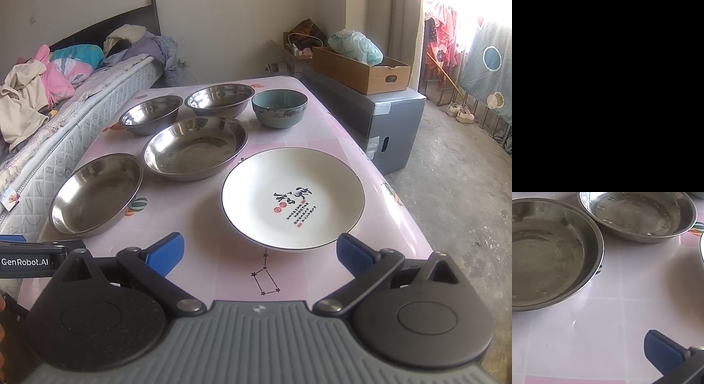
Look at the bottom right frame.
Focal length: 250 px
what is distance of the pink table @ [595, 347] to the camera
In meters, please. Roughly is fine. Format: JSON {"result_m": 0.26}
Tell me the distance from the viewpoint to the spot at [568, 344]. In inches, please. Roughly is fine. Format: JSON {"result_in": 10}
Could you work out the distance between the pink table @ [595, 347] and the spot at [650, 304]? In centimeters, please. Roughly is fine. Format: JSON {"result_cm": 9}
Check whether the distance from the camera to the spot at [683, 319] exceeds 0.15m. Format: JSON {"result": true}
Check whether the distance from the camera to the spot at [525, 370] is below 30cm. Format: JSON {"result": true}
